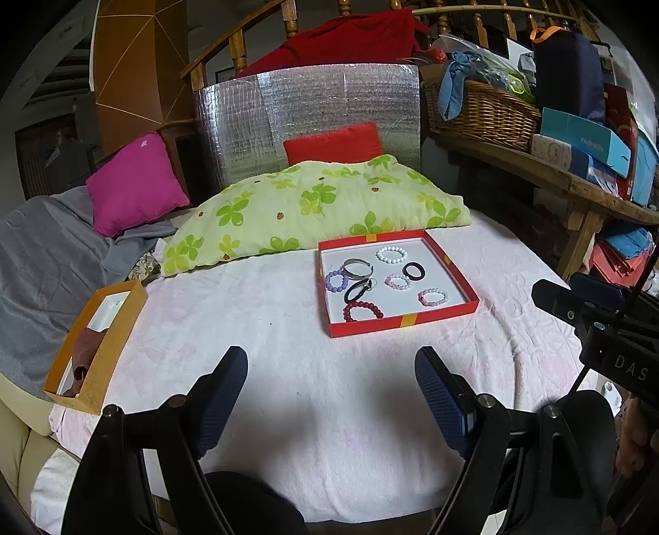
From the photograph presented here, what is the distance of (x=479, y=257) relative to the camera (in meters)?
0.536

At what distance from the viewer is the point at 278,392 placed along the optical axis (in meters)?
0.331

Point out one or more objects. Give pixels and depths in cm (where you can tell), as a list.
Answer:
- orange box [96,348]
- pink cloth [255,329]: 43.2 cm

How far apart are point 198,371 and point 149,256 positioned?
48.2 centimetres

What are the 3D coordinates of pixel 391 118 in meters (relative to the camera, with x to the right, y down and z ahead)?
(0.282, -0.740, 0.939)

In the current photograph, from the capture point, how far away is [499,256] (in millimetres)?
535

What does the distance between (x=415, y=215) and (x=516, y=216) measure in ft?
1.998

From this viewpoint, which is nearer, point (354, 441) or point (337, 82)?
point (354, 441)

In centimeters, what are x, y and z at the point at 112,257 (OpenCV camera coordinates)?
(-66.9, -7.9, 56.3)

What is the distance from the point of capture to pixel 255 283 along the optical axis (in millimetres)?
541

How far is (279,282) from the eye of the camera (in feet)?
1.755

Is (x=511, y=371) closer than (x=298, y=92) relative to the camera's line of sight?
Yes

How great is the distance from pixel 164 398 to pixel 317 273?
395 mm

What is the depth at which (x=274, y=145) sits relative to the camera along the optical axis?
101.4 centimetres

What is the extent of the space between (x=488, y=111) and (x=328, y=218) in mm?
660

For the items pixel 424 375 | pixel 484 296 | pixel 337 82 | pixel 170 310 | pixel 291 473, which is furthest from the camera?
pixel 337 82

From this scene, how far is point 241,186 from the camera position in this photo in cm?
70.5

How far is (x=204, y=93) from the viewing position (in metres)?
0.791
